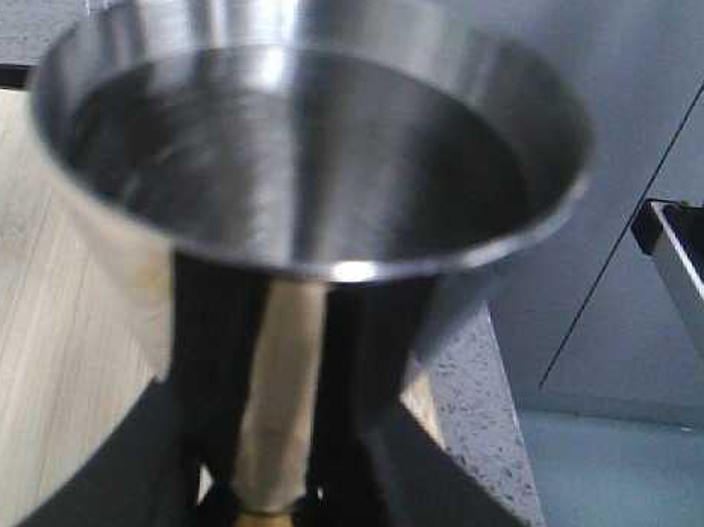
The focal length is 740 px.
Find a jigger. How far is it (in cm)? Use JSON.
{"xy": [305, 168], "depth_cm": 8.8}
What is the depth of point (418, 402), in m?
0.202
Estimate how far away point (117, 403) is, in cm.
19.2
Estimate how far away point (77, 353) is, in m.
0.204
